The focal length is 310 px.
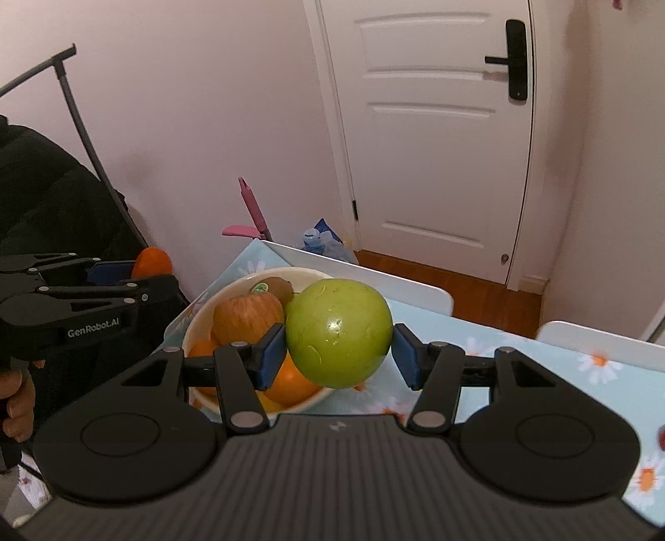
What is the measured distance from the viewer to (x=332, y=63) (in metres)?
1.074

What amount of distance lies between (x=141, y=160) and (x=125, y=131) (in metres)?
0.092

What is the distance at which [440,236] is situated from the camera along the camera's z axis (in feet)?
4.389

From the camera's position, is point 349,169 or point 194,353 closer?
point 194,353

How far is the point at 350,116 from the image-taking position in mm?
1197

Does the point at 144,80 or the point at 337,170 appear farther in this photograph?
the point at 337,170

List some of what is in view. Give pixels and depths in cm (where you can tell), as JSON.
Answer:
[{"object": "bowl", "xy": [195, 323], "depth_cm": 33.7}, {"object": "green apple", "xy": [339, 333], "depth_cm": 11.7}, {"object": "kiwi", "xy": [272, 287]}, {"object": "table", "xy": [542, 358]}, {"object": "reddish apple", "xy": [247, 316], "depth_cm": 27.0}, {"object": "orange", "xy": [153, 261], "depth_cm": 20.2}]

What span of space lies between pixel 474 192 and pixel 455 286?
457 mm

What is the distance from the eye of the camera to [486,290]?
129.9cm

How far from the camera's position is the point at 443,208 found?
1.239m

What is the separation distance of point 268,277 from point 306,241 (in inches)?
24.24

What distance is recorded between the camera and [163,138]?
68.4 cm

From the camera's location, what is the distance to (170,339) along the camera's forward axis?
32.8 cm

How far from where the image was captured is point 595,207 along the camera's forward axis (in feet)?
1.983

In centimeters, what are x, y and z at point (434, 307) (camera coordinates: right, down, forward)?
(10.9, 5.8, 33.1)

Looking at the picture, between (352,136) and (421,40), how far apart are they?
1.692 feet

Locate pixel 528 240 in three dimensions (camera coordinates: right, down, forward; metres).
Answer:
(0.785, -0.060, 1.089)
